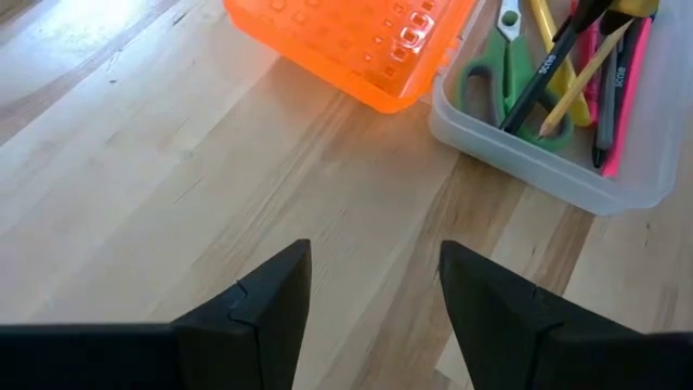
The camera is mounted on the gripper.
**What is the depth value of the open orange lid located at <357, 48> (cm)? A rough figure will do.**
Depth: 23 cm.

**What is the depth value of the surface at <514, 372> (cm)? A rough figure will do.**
Depth: 7 cm.

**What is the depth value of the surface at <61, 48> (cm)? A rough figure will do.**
Depth: 22 cm.

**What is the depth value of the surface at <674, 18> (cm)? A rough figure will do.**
Depth: 25 cm.

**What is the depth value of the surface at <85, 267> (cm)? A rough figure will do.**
Depth: 18 cm.

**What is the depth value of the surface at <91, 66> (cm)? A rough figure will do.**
Depth: 22 cm.

